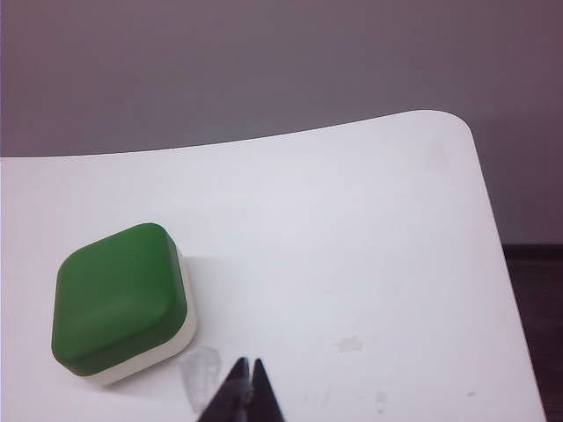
Projected onto the approach axis, the distance from the fingertips to the mahjong at pixel [119, 300] comes to 12.8 centimeters.
To grasp the mahjong at pixel [119, 300], the jaws have to slide left.
